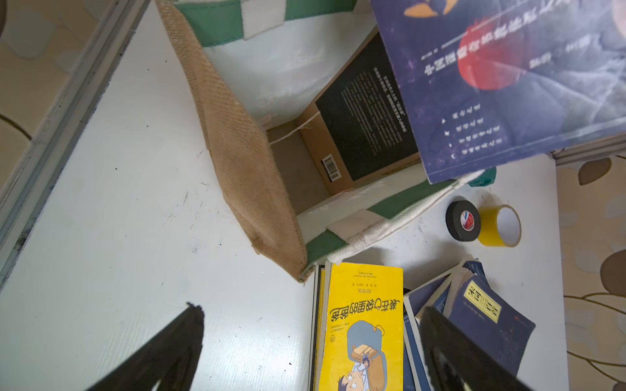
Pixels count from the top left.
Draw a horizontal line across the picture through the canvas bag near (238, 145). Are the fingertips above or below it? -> below
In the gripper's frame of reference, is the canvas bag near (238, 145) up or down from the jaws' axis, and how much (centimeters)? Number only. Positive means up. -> 4.6
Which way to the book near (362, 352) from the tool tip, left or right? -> right
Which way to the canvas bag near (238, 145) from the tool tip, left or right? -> left
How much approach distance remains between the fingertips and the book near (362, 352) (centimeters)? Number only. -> 13.5
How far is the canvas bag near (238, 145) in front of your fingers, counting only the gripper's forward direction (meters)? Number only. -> 0.095
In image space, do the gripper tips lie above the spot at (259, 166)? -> no
